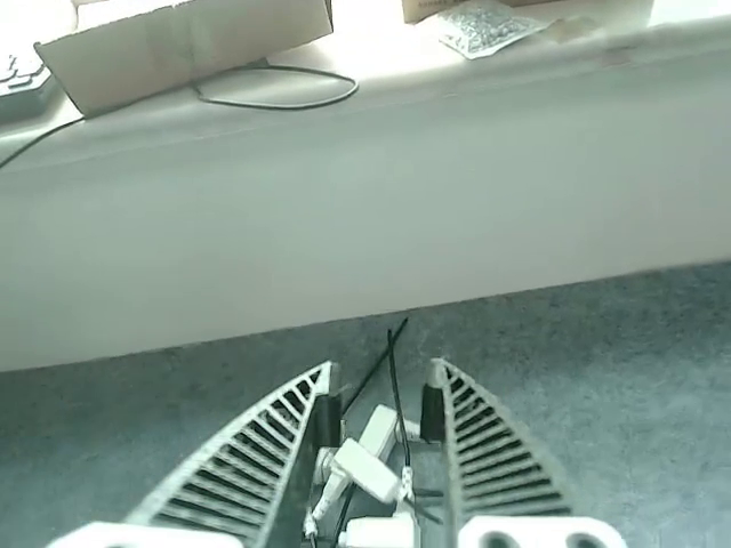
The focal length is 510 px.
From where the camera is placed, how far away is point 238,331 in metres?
0.539

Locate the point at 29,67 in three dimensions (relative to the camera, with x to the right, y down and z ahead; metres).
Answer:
(-0.230, -0.136, 0.338)

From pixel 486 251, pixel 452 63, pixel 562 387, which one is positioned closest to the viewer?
pixel 452 63

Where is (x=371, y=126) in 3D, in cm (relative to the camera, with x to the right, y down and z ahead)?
(-0.6, -11.4, 39.4)

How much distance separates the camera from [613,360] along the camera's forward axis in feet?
1.496

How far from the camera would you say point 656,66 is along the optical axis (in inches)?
14.92

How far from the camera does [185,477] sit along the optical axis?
0.088 metres

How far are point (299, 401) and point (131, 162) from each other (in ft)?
1.127

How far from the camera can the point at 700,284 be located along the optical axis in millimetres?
501

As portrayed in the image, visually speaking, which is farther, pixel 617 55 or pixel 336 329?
pixel 336 329

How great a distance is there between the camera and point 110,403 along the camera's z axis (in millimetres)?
500

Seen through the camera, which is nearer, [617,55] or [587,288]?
[617,55]

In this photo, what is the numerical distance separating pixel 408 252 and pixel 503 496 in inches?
16.14

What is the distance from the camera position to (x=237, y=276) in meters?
0.488

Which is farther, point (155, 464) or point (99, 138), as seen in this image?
point (155, 464)

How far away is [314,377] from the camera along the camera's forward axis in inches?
4.85

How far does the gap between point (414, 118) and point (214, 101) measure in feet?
0.481

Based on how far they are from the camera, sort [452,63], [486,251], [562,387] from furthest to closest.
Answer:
[486,251] → [562,387] → [452,63]

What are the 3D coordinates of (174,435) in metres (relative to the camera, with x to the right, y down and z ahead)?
(-0.185, 0.145, 0.466)

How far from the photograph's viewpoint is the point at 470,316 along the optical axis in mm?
513

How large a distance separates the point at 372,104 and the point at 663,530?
0.353 m

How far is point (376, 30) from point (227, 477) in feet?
1.137

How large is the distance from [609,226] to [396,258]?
20.5 cm
